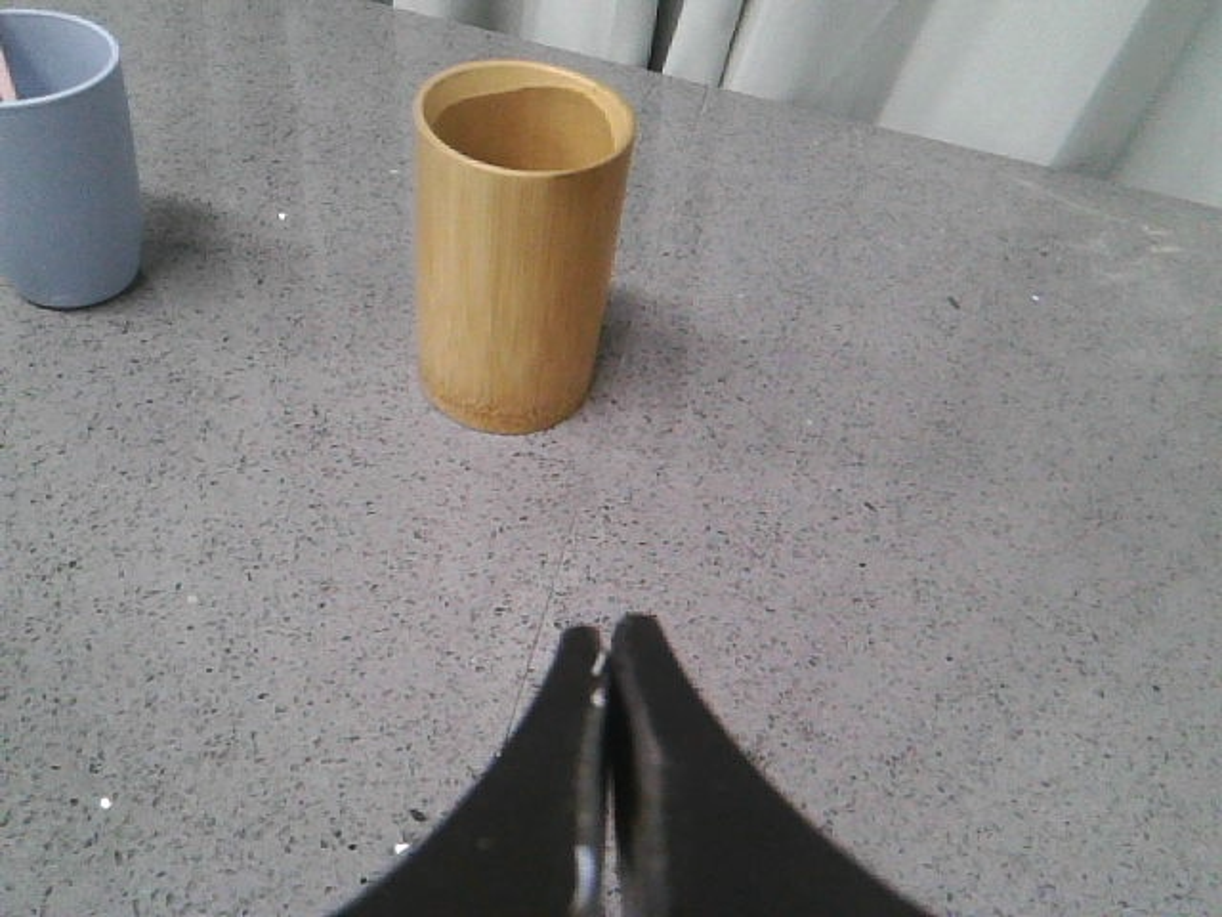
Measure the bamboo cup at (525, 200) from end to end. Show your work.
Real size ≈ 14.8 cm
Endpoints: (525, 62), (525, 432)
Size in the image = 432 - 62 = 370 px
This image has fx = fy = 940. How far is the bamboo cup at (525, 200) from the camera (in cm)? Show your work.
Depth = focal length * real size / size in the image = 940 * 14.8 / 370 = 37.6 cm
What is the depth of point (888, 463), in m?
0.427
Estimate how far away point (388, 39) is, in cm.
63.5
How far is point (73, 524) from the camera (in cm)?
34.5
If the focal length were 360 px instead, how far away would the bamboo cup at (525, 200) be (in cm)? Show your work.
Depth = focal length * real size / size in the image = 360 * 14.8 / 370 = 14.4 cm
